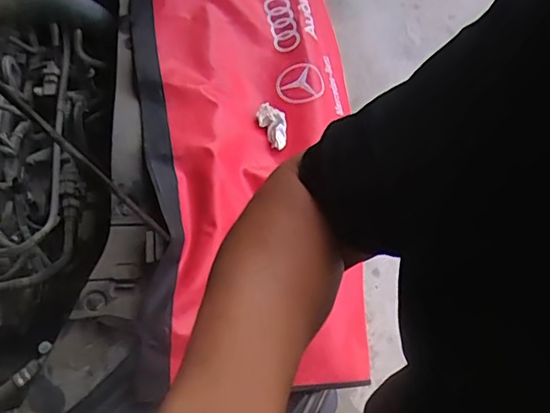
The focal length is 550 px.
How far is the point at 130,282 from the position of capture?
27.76 inches

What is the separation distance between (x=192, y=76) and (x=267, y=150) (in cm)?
16.9

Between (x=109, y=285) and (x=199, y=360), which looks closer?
(x=199, y=360)

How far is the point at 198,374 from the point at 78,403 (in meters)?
0.44

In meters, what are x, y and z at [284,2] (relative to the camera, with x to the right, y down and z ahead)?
(0.014, -0.311, 0.831)

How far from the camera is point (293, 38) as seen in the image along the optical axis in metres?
0.94

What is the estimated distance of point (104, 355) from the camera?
0.66m

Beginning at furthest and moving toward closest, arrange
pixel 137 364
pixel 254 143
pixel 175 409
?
pixel 254 143
pixel 137 364
pixel 175 409

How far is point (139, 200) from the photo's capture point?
0.76 metres

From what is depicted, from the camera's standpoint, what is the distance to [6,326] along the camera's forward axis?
2.700ft

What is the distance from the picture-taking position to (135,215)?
755 millimetres

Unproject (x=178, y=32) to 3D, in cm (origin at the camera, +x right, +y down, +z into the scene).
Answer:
(-12.6, -22.7, 71.2)

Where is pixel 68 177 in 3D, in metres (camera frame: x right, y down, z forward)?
(-0.302, -0.042, 0.799)

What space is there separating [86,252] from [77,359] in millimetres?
219

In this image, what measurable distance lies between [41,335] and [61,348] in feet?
0.92

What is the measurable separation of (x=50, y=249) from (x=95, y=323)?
0.542 feet

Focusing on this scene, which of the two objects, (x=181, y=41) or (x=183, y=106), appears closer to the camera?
(x=181, y=41)

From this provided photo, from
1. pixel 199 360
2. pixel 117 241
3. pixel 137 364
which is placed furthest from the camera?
pixel 117 241

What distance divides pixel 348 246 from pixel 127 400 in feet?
1.30

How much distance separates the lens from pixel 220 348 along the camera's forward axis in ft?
0.93

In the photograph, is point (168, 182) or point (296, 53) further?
point (296, 53)

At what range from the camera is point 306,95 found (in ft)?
2.99

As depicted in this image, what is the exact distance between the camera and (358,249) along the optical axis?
1.251 ft
